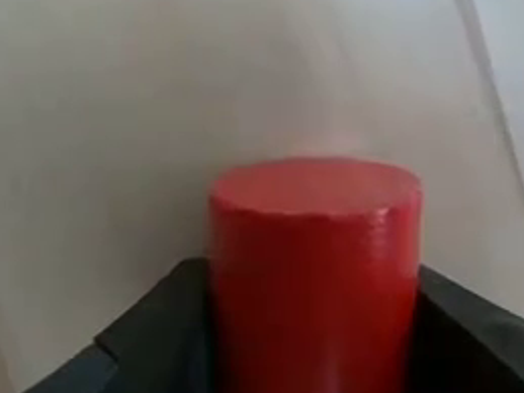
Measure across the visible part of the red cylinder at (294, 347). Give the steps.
True size: about 2.4 cm
Edge pixels: (219, 347), (407, 347)
Size in the image = 407 - 219 = 188 px
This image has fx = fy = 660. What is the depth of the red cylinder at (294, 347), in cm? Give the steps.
Depth = focal length * true size / size in the image = 660 * 2.4 / 188 = 8.4 cm
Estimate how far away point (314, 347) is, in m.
0.080
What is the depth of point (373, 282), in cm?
7.9
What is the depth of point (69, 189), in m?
0.107
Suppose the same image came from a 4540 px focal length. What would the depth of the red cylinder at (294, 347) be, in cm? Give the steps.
Depth = focal length * true size / size in the image = 4540 * 2.4 / 188 = 58.0 cm
